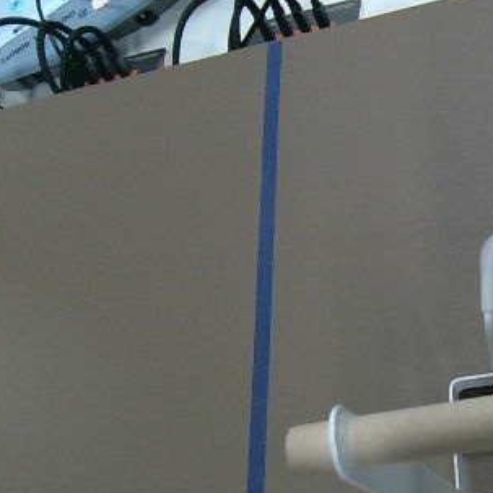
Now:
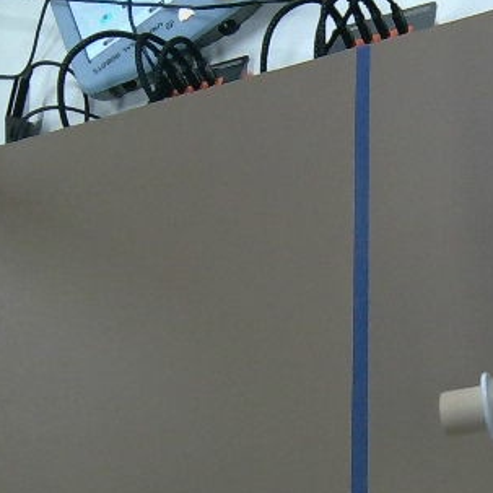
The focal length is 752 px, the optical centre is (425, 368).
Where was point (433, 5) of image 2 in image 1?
[357, 2]
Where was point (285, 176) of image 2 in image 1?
[189, 177]
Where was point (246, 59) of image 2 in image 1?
[163, 51]
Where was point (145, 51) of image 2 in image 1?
[51, 40]
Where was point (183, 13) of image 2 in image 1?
[96, 2]
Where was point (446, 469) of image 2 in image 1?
[346, 492]
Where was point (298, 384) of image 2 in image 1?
[195, 400]
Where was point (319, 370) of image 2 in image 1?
[217, 384]
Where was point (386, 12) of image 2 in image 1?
[307, 7]
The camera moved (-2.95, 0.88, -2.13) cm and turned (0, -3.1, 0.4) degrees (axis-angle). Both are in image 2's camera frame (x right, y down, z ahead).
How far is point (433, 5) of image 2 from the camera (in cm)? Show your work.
Match in image 1: (357, 2)
Lens distortion: small
With the camera's turn undone = (357, 2) rotated by (0, 3.1, -0.4) degrees = (395, 4)
Shift in x = 395 − 433 = -38 px
Pixels from centre = 395 − 425 = -30 px
Depth = (focal length × move right − pixels from centre × move ahead) ÷ shift = (752 × (-2.95) − (-30) × (-2.13)) ÷ (-38) = (-2218.4 − 63.9) ÷ (-38) = -2282.3 ÷ (-38) = 60.1 cm
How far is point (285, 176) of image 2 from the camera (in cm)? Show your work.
Match in image 1: (189, 177)
Lens distortion: small
With the camera's turn undone = (189, 177) rotated by (0, 3.1, -0.4) degrees = (232, 181)
Shift in x = 232 − 285 = -53 px
Pixels from centre = 232 − 425 = -193 px
Depth = (focal length × move right − pixels from centre × move ahead) ÷ shift = (752 × (-2.95) − (-193) × (-2.13)) ÷ (-53) = (-2218.4 − 411.09) ÷ (-53) = -2629.49 ÷ (-53) = 49.6 cm
